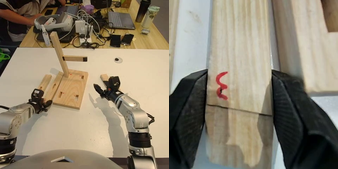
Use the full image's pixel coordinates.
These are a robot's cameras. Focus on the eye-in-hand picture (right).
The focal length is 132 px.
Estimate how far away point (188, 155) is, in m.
0.065
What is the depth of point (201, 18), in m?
0.116
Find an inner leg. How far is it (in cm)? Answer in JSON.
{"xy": [240, 35], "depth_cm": 9.3}
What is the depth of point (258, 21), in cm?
9.4
